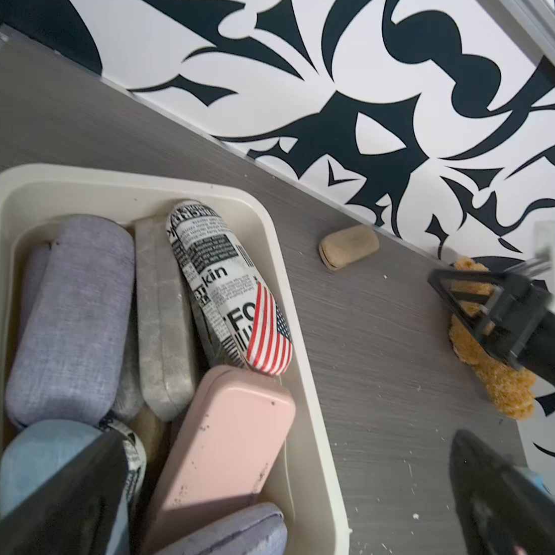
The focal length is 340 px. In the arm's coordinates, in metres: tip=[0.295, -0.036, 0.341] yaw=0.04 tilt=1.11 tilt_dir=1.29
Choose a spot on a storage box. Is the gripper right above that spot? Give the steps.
Storage box: at (33, 195)
Going straight down, the gripper lands at: (136, 471)
Offset right in the picture ~ -0.108 m
Offset up in the picture ~ 0.155 m
Picture right, in the arm's axes = (cos(yaw), sin(yaw)) = (cos(0.04), sin(0.04)) = (0.999, 0.040)
Picture up, in the arm's axes = (-sin(yaw), cos(yaw)) = (-0.040, 0.999)
Move = offset right * picture right + offset up * picture up = -0.108 * (0.999, 0.040) + 0.155 * (-0.040, 0.999) = (-0.114, 0.151) m
Target = tip + move = (0.295, -0.036) + (-0.114, 0.151) = (0.181, 0.115) m
Distance to move = sqrt((-0.114)**2 + 0.151**2) = 0.189 m
Lined up (within 0.02 m)? 0.189 >= 0.02, so no
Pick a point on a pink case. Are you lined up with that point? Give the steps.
Pink case: at (231, 435)
Going straight down, the gripper lands at: (136, 471)
Offset right in the picture ~ 0.051 m
Offset up in the picture ~ 0.019 m
Picture right, in the arm's axes = (cos(yaw), sin(yaw)) = (cos(0.04), sin(0.04)) = (0.999, 0.040)
Picture up, in the arm's axes = (-sin(yaw), cos(yaw)) = (-0.040, 0.999)
Move = offset right * picture right + offset up * picture up = 0.051 * (0.999, 0.040) + 0.019 * (-0.040, 0.999) = (0.050, 0.021) m
Target = tip + move = (0.295, -0.036) + (0.050, 0.021) = (0.345, -0.015) m
Distance to move = sqrt(0.050**2 + 0.021**2) = 0.054 m
Lined up (within 0.02 m)? 0.054 >= 0.02, so no
